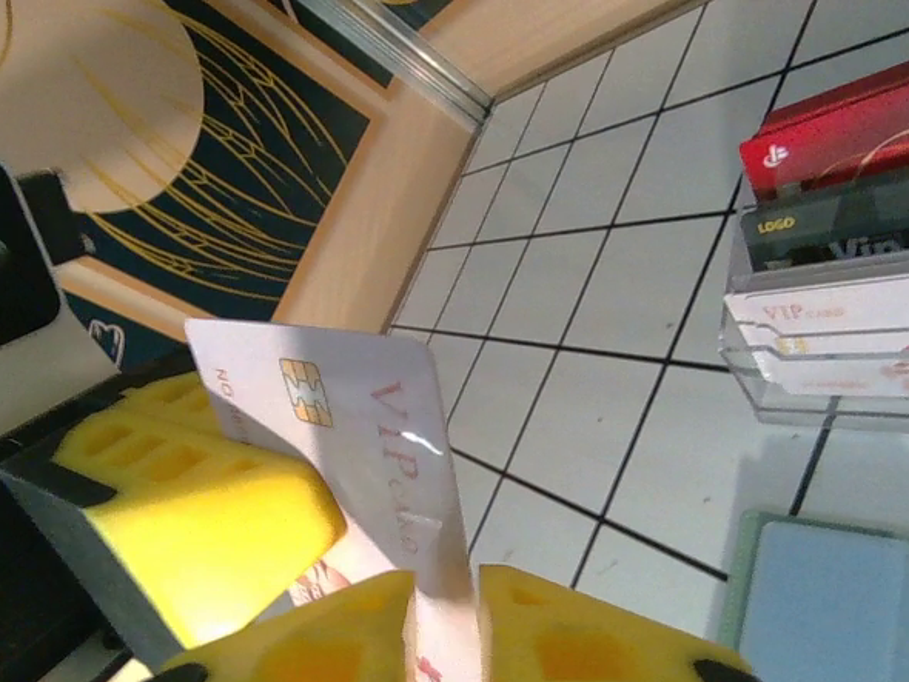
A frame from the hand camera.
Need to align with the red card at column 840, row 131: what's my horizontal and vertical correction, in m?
right 0.161 m / up 0.052 m
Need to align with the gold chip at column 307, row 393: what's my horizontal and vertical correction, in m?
left 0.021 m / up 0.027 m
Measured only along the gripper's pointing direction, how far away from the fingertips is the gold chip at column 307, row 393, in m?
approximately 0.016 m
